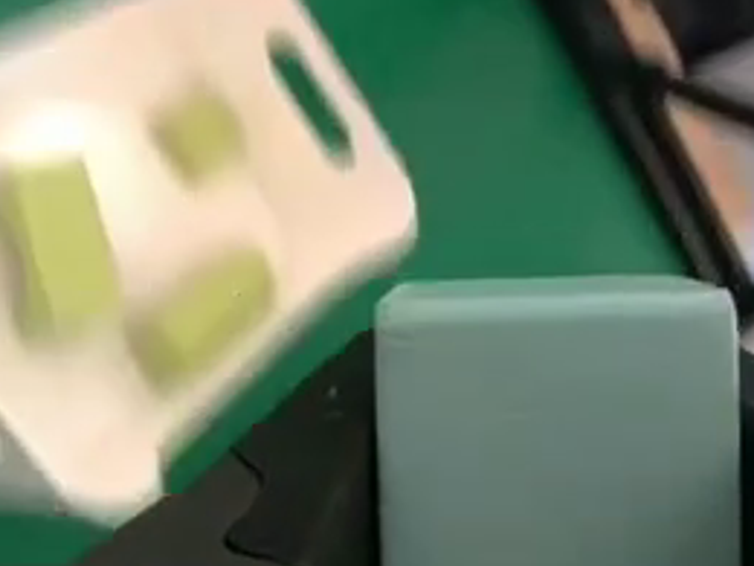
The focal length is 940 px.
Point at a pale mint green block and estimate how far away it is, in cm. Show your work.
Position in the image: (558, 378)
Opposite edges: (382, 465), (738, 455)
Apparent size = √((738 − 382)² + (465 − 455)²) = 356 px
Real size ≈ 3.0 cm
Depth = focal length × real size ÷ apparent size = 940 × 3.0 ÷ 356 = 7.9 cm
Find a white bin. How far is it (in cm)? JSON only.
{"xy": [195, 10], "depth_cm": 35.8}
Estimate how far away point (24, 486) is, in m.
0.288
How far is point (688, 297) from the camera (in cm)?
7.9
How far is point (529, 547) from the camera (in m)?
0.078
